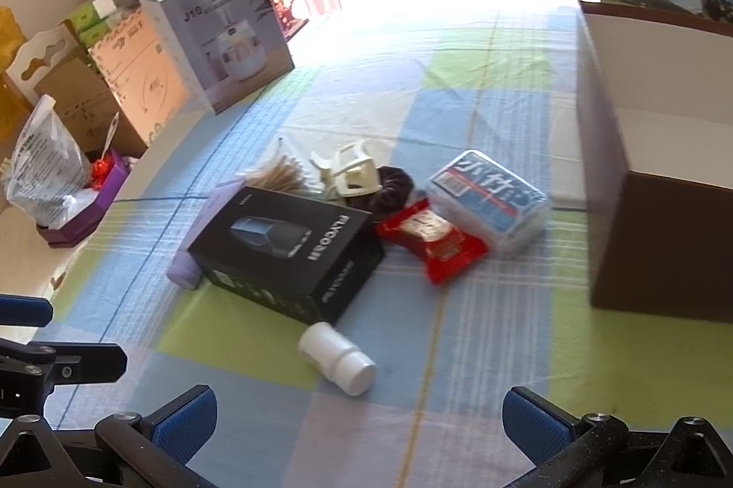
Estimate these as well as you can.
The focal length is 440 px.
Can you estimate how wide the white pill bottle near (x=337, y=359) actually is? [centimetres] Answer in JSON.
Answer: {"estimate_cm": 2.8}
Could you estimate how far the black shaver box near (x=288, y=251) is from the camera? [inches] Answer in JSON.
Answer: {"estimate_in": 11.8}
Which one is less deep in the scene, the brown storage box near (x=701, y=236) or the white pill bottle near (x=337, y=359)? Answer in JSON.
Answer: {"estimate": "brown storage box"}
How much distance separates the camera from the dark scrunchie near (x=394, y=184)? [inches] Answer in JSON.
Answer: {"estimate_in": 13.2}
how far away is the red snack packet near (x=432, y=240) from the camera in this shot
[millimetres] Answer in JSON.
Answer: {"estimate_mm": 298}
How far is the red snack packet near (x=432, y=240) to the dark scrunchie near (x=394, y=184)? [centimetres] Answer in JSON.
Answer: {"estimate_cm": 6.4}
